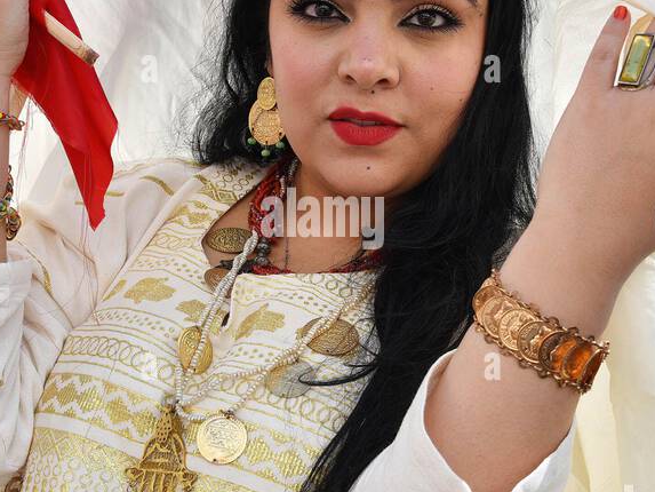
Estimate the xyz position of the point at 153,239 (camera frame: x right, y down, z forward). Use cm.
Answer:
(-22, -1, 186)

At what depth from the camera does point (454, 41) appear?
66.4 inches

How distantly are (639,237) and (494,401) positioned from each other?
7.7 inches

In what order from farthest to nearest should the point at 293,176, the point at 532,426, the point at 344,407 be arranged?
the point at 293,176, the point at 344,407, the point at 532,426

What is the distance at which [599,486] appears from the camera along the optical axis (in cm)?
158

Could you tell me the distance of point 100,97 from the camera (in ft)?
5.91

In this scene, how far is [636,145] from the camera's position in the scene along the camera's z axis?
1326 mm

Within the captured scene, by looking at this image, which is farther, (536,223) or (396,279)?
(396,279)

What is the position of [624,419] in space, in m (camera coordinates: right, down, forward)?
(0.31, 0.18, 1.52)

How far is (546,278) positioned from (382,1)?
0.46m

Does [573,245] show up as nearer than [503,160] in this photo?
Yes

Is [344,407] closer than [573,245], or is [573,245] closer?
[573,245]

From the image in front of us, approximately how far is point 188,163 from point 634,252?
832mm

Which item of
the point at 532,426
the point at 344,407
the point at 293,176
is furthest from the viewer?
the point at 293,176

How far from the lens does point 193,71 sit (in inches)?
81.1

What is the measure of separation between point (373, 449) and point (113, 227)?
1.69 ft

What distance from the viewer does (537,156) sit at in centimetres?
179

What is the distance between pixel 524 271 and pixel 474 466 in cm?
18

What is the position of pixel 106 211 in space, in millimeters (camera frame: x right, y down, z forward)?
(-279, -44, 1877)

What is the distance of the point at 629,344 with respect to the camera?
1505 millimetres

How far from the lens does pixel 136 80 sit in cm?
205

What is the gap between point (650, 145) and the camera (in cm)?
132

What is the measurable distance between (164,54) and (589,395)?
81 cm
